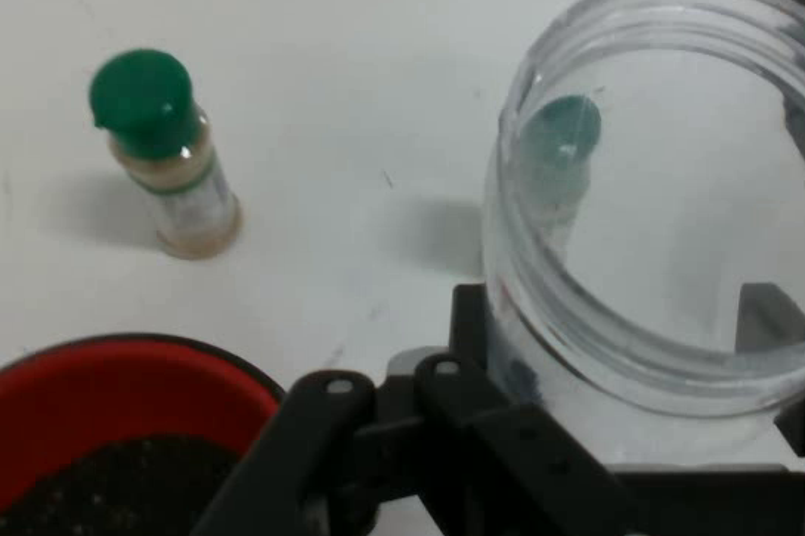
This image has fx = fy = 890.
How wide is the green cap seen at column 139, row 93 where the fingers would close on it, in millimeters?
I'd say 34 millimeters.
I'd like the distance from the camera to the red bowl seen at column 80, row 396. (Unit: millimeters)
Approximately 326 millimeters.
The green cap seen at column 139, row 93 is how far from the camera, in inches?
That's 12.9 inches.
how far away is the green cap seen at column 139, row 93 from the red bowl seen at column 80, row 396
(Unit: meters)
~0.112 meters
